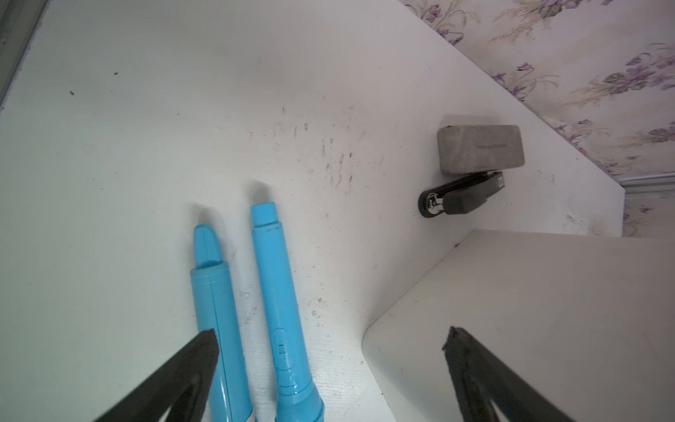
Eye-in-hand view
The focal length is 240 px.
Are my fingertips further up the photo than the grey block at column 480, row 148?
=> no
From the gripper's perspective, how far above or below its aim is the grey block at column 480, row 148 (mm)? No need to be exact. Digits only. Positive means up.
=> 5
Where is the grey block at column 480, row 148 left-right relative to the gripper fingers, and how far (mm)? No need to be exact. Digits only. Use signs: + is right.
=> 217
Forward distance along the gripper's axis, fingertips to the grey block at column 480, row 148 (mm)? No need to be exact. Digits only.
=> 286
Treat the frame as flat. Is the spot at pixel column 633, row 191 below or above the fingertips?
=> above
